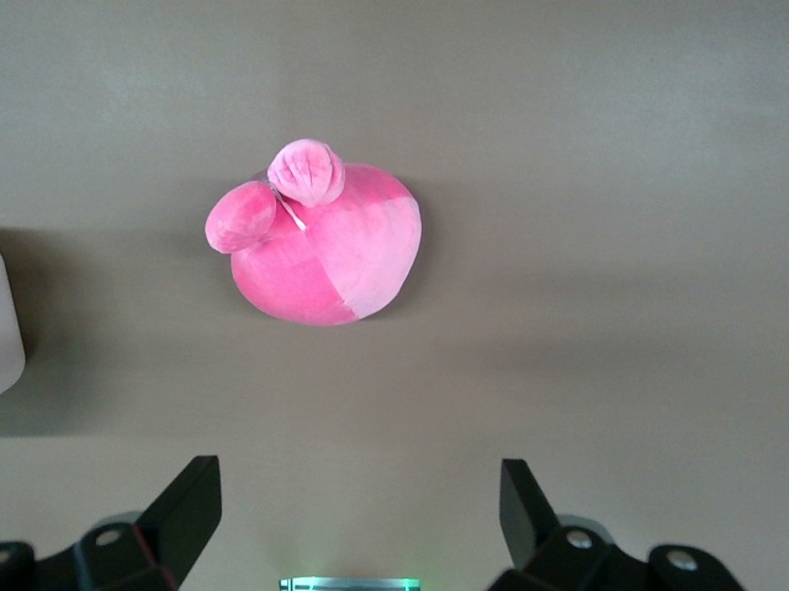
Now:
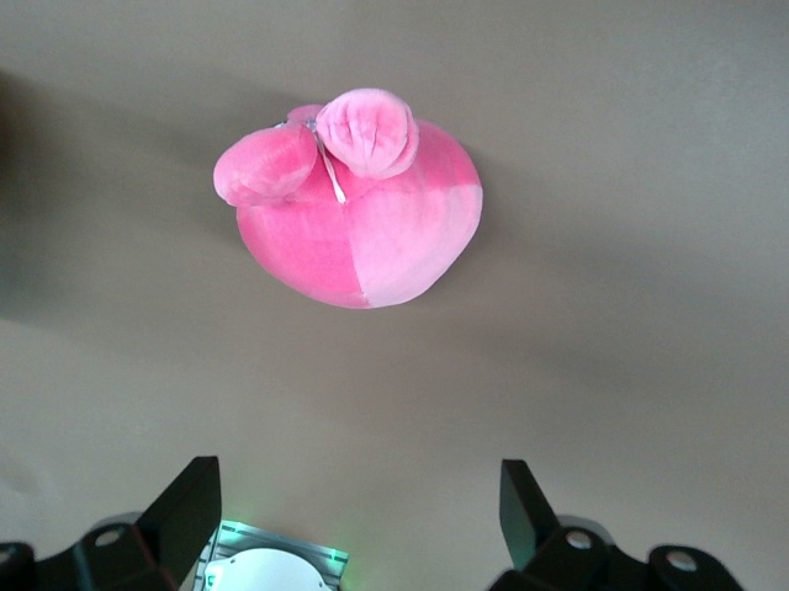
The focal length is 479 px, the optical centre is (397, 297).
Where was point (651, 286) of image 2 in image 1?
[587, 241]
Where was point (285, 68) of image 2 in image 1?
[243, 161]
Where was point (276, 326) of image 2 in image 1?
[292, 372]
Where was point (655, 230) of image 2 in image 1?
[570, 195]
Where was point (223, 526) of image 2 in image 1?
[296, 586]
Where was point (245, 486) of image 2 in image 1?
[305, 537]
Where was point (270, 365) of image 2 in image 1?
[296, 409]
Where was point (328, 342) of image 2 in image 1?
[339, 373]
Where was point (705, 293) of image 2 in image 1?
[634, 233]
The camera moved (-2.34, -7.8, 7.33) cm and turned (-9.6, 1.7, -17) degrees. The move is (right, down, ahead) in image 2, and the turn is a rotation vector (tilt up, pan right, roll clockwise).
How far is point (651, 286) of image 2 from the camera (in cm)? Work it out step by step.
Same point in image 1: (587, 241)
Lens distortion: small
Corrected for the turn = (587, 241) rotated by (9.6, -1.7, 17) degrees = (595, 217)
Disparity in y = 217 - 286 = -69 px
Pixels from centre = 217 - 297 = -80 px
Depth = (focal length · move down - pixels from centre · move ahead) / disparity = (479 · (-7.8) - (-80) · 7.33) / (-69) = (-3736.2 - (-586.4)) / (-69) = -3149.8 / (-69) = 45.6 cm
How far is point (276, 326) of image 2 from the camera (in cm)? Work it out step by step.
Same point in image 1: (292, 372)
Lens distortion: small
Corrected for the turn = (292, 372) rotated by (9.6, -1.7, 17) degrees = (272, 257)
Disparity in y = 257 - 326 = -69 px
Pixels from centre = 257 - 297 = -40 px
Depth = (focal length · move down - pixels from centre · move ahead) / disparity = (479 · (-7.8) - (-40) · 7.33) / (-69) = (-3736.2 - (-293.2)) / (-69) = -3443 / (-69) = 49.9 cm
